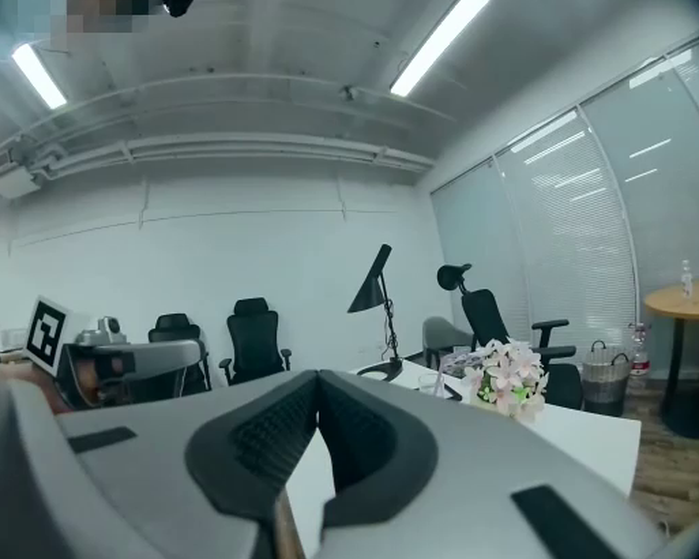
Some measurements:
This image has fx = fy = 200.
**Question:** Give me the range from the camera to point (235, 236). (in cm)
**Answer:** 202.5 cm

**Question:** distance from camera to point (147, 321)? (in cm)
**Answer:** 151.6 cm

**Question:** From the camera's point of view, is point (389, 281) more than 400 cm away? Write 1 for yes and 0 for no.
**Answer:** 0

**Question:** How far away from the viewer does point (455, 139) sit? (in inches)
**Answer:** 91.8 in

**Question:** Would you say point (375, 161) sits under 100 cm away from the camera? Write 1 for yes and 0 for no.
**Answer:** 0

